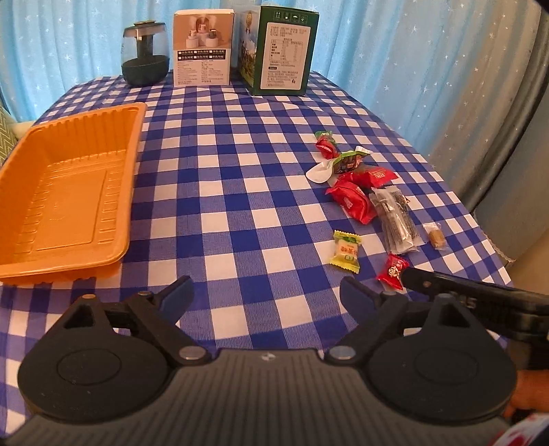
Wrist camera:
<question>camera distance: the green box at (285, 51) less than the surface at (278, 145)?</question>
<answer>No.</answer>
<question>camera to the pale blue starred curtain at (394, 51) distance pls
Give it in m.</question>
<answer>0.674 m.</answer>
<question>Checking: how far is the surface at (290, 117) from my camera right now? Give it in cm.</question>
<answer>44.9 cm.</answer>
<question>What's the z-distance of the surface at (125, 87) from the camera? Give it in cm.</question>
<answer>51.4 cm.</answer>
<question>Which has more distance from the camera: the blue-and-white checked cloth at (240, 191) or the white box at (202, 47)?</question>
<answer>The white box.</answer>
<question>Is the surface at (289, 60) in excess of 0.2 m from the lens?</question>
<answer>Yes.</answer>
